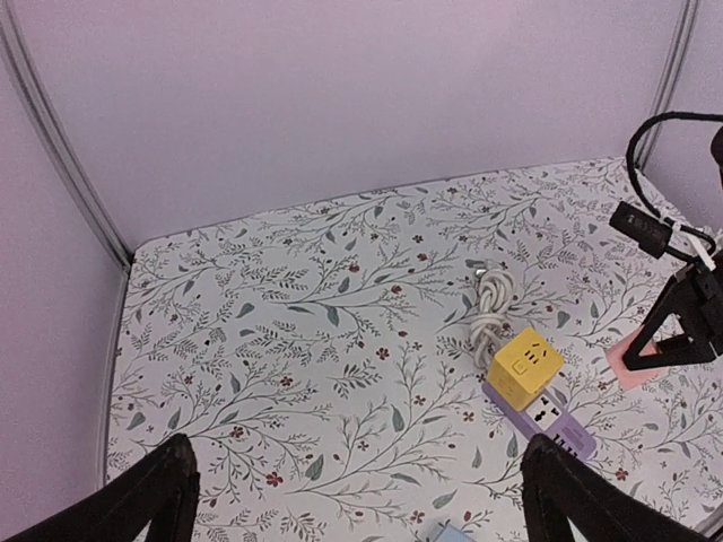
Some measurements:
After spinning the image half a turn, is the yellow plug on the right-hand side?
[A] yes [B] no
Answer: B
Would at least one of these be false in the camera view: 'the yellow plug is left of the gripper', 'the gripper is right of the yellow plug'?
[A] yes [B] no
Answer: A
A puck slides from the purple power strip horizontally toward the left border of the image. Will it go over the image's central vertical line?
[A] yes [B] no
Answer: A
